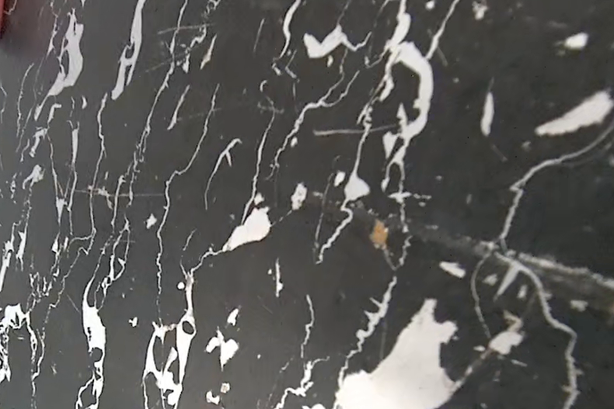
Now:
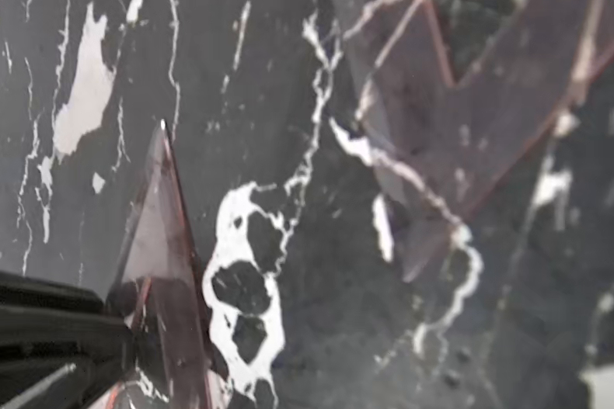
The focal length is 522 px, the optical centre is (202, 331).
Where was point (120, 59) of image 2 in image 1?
[471, 377]
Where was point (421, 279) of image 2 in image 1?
out of view
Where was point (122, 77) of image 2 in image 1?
[469, 396]
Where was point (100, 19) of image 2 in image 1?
[445, 322]
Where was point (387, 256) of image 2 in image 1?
out of view
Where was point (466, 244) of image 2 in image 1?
out of view
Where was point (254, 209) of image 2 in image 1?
out of view
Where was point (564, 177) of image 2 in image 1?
out of view
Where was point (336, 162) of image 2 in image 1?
out of view
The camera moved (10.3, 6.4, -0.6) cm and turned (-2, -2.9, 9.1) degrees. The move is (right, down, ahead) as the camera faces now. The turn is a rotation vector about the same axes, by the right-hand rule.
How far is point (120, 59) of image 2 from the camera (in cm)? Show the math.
Same point in image 1: (471, 377)
Lens distortion: small, but non-square pixels can throw off triangulation
Depth by eye ≈ 14.4 cm
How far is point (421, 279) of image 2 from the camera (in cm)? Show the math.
Same point in image 1: out of view, so can't triangulate
Depth by eye ≈ 9.0 cm
